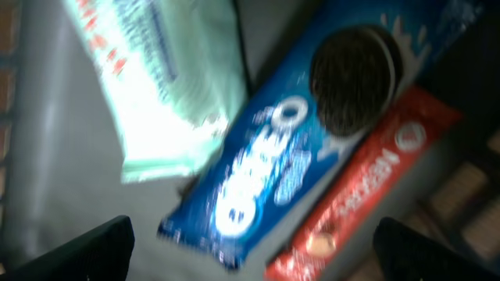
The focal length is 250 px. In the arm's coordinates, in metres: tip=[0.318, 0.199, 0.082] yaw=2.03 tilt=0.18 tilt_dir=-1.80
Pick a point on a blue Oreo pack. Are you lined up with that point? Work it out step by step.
Blue Oreo pack: pixel (282, 152)
Where the gripper would land: (259, 185)
Gap right in the image ~ 0.010 m
Gap up in the image ~ 0.018 m
Image right, in the arm's axes = (cos(yaw), sin(yaw)) = (cos(2.03), sin(2.03)) = (-0.443, 0.896)
Image up, in the arm's axes = (-sin(yaw), cos(yaw)) = (-0.896, -0.443)
Move = gap right * image right + gap up * image up = 0.010 * (-0.443, 0.896) + 0.018 * (-0.896, -0.443) = (-0.021, 0.001) m
New position = tip + move = (0.318, 0.199) + (-0.021, 0.001) = (0.297, 0.200) m
Length of the move = sqrt((-0.021)**2 + 0.001**2) = 0.021 m
Lined up (within 0.02 m)? 0.021 >= 0.02, so no
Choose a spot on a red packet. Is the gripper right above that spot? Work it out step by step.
Red packet: pixel (419, 118)
Where the gripper would land: (259, 185)
Gap right in the image ~ 0.073 m
Gap up in the image ~ 0.035 m
Image right, in the arm's axes = (cos(yaw), sin(yaw)) = (cos(2.03), sin(2.03)) = (-0.443, 0.896)
Image up, in the arm's axes = (-sin(yaw), cos(yaw)) = (-0.896, -0.443)
Move = gap right * image right + gap up * image up = 0.073 * (-0.443, 0.896) + 0.035 * (-0.896, -0.443) = (-0.064, 0.050) m
New position = tip + move = (0.318, 0.199) + (-0.064, 0.050) = (0.254, 0.249) m
Length of the move = sqrt((-0.064)**2 + 0.050**2) = 0.081 m
Lined up (within 0.02 m)? 0.081 >= 0.02, so no
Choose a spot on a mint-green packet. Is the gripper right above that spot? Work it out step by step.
Mint-green packet: pixel (162, 44)
Where the gripper would land: (259, 185)
Gap right in the image ~ -0.045 m
Gap up in the image ~ 0.066 m
Image right, in the arm's axes = (cos(yaw), sin(yaw)) = (cos(2.03), sin(2.03)) = (-0.443, 0.896)
Image up, in the arm's axes = (-sin(yaw), cos(yaw)) = (-0.896, -0.443)
Move = gap right * image right + gap up * image up = -0.045 * (-0.443, 0.896) + 0.066 * (-0.896, -0.443) = (-0.039, -0.070) m
New position = tip + move = (0.318, 0.199) + (-0.039, -0.070) = (0.279, 0.129) m
Length of the move = sqrt((-0.039)**2 + (-0.070)**2) = 0.080 m
Lined up (within 0.02 m)? 0.080 >= 0.02, so no
